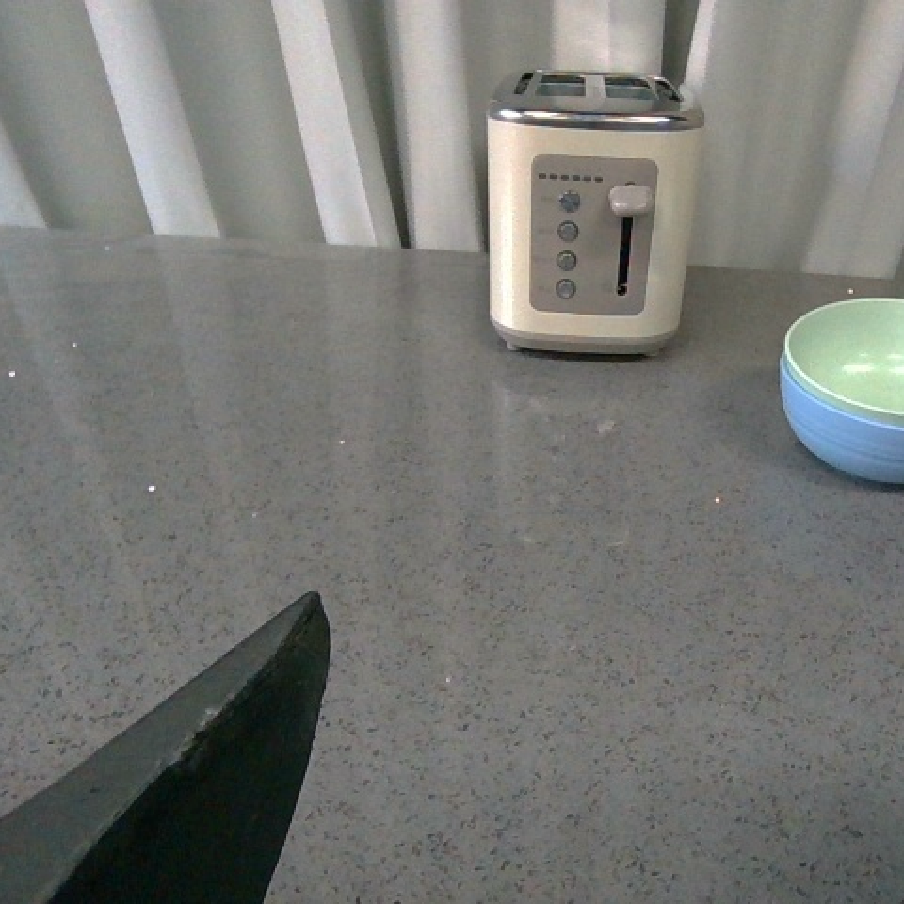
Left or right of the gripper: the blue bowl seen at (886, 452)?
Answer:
Right.
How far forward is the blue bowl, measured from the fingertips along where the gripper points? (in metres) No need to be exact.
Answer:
0.28 m.
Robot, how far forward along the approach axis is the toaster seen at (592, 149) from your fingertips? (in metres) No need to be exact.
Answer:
0.45 m.
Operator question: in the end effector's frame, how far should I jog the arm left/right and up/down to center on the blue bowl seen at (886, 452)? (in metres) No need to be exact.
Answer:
Right 0.17 m, down 0.13 m.
